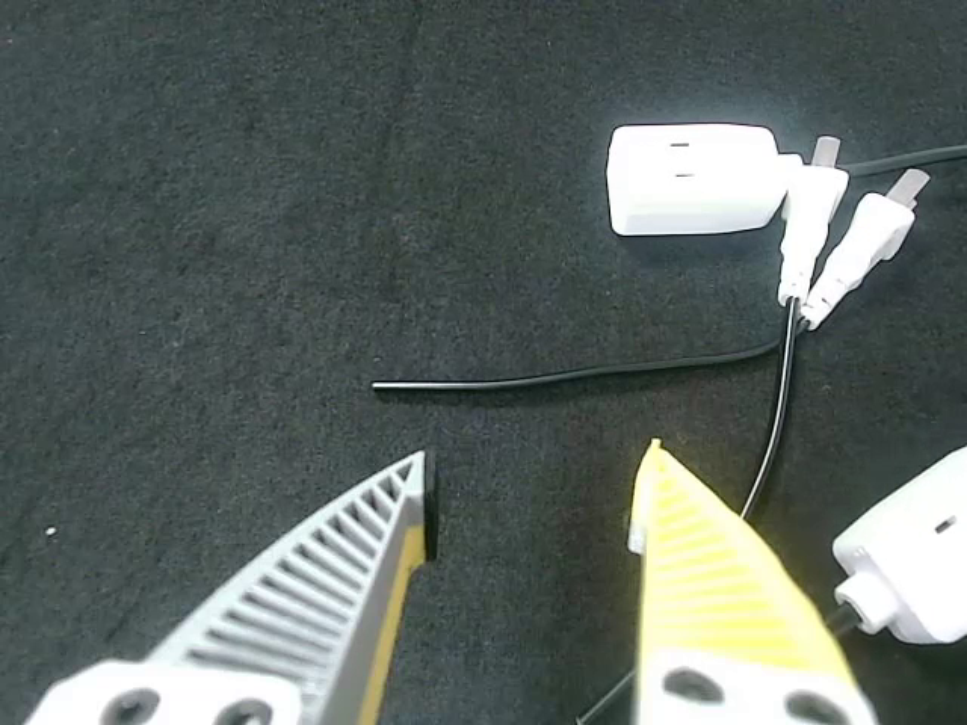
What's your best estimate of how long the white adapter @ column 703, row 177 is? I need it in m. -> 0.052 m
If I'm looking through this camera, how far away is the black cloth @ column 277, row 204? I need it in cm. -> 23.2 cm
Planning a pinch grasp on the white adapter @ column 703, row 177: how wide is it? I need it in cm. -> 3.3 cm
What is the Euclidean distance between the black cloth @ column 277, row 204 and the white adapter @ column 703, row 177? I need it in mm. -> 136 mm
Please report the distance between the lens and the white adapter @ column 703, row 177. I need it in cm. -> 20.0 cm
